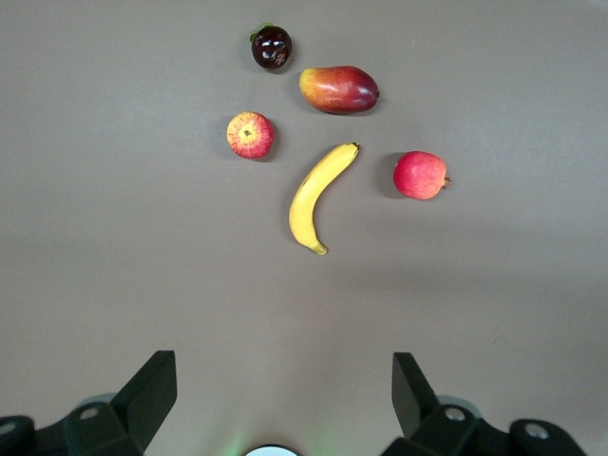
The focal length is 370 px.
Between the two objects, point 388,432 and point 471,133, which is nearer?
point 471,133

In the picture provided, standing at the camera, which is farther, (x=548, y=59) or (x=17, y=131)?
(x=17, y=131)

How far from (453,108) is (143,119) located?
510 mm

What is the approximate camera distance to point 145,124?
611mm

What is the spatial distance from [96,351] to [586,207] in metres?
0.916

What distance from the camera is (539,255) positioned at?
25.09 inches

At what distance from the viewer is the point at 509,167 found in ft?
2.003

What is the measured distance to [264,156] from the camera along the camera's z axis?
61.6 cm

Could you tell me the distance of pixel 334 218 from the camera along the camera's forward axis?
2.077 feet

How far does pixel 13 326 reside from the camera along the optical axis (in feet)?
2.240

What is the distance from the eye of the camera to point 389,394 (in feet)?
2.276

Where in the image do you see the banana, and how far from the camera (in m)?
(308, 198), 0.590 m

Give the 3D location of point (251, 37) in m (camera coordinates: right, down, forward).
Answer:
(-0.085, -0.296, 0.557)

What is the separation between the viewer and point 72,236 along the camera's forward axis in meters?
0.648

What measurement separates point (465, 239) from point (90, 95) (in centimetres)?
67.6

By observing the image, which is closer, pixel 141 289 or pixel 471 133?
pixel 471 133

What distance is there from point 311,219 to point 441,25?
0.368 meters

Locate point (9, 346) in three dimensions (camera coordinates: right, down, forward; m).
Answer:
(-0.563, 0.216, 0.691)

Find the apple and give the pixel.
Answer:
[249,135]
